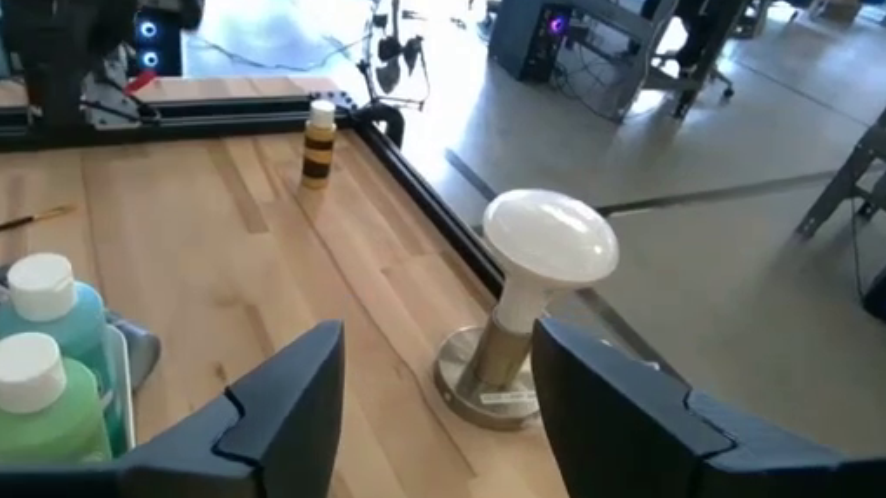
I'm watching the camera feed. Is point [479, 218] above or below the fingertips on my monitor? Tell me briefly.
In the photo, point [479, 218] is above the fingertips.
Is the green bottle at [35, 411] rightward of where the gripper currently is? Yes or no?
No.
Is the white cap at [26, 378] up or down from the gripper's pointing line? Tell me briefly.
You'd move down.
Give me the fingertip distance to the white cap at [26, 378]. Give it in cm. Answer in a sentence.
The distance from the fingertips to the white cap at [26, 378] is 20.1 centimeters.
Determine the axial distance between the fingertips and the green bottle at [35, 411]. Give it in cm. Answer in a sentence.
Ignoring sideways offset, the green bottle at [35, 411] is ahead of the fingertips along the gripper's pointing direction by 10.2 centimeters.
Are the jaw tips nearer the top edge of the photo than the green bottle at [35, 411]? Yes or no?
Yes.
